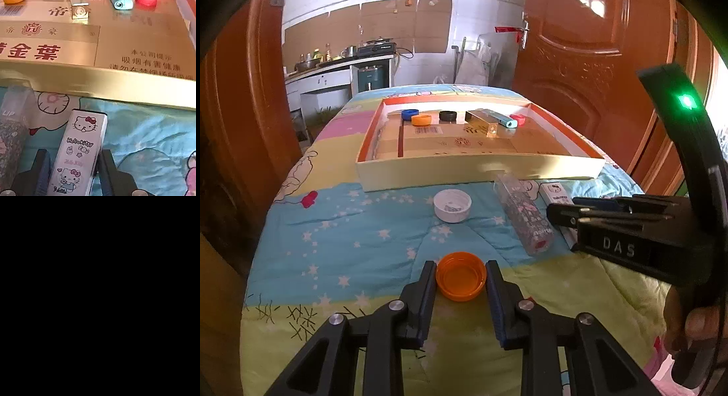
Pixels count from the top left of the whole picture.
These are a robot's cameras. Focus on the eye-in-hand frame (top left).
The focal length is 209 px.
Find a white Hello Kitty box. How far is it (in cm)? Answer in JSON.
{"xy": [76, 171], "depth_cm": 11.7}
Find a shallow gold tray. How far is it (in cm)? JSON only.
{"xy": [46, 81], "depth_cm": 15.3}
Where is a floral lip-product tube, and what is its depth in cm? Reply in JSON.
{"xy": [2, 150], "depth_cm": 11.8}
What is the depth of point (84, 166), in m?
0.12
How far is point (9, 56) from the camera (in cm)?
19.0
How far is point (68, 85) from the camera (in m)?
0.15
